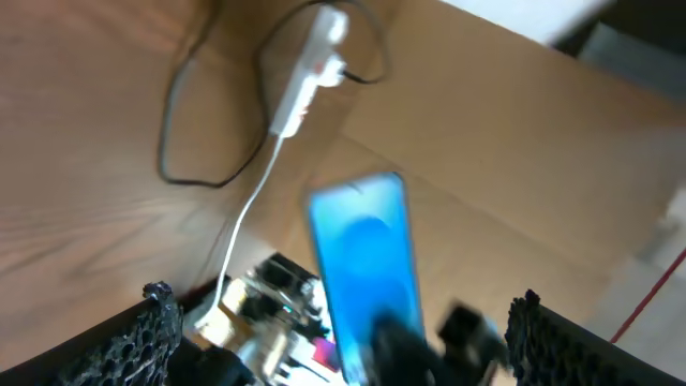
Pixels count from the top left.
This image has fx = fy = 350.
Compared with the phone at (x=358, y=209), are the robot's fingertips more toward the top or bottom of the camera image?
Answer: The robot's fingertips are closer to the bottom edge than the phone at (x=358, y=209).
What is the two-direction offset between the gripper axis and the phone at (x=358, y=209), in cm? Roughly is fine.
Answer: Shift 1 cm right and 5 cm down.
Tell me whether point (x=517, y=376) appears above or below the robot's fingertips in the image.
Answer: Point (x=517, y=376) appears below the robot's fingertips in the image.
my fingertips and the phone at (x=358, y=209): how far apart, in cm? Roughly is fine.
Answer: Estimated at 15 cm.
